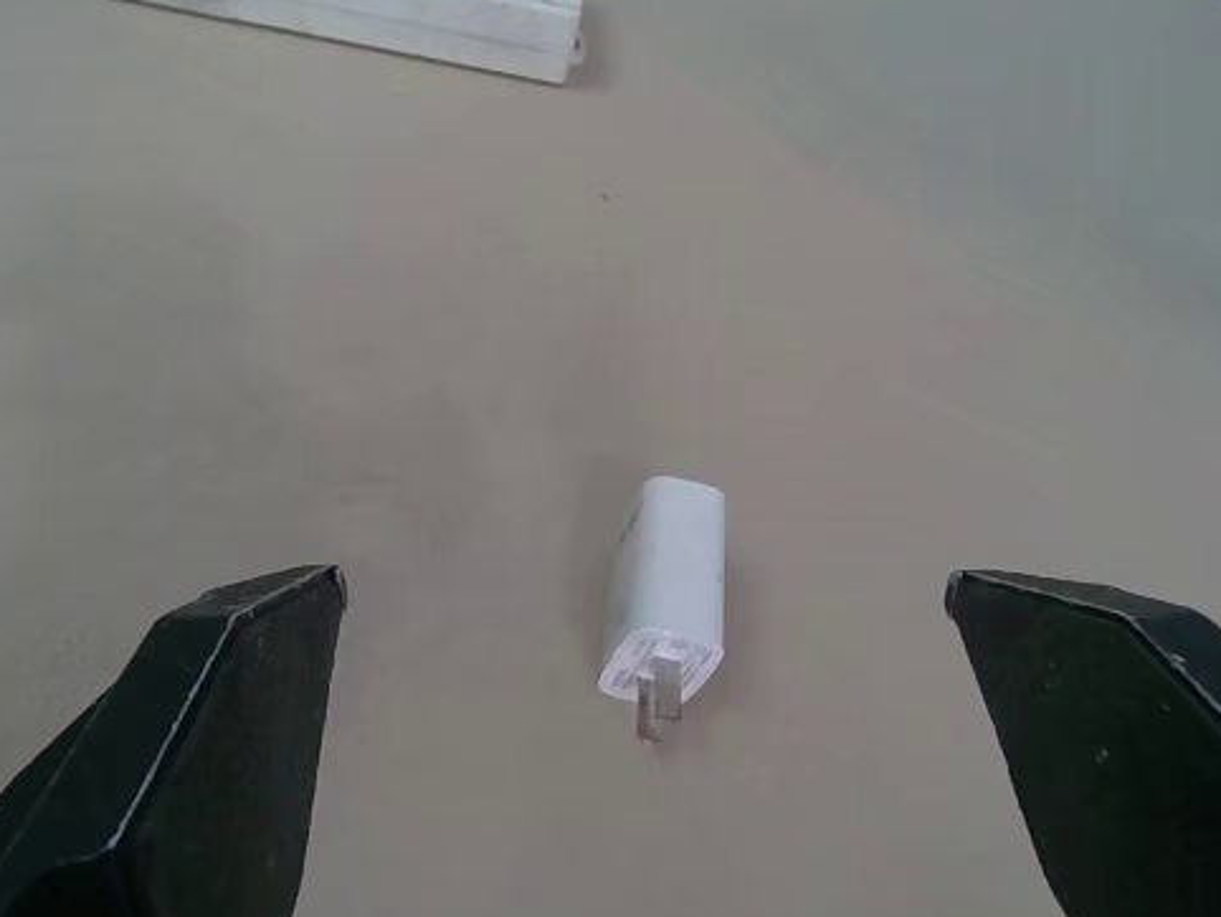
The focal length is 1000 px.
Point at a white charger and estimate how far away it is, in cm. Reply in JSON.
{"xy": [664, 614], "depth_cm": 23.8}
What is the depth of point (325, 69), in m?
0.374
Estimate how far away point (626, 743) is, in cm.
25.9
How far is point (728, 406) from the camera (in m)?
0.337
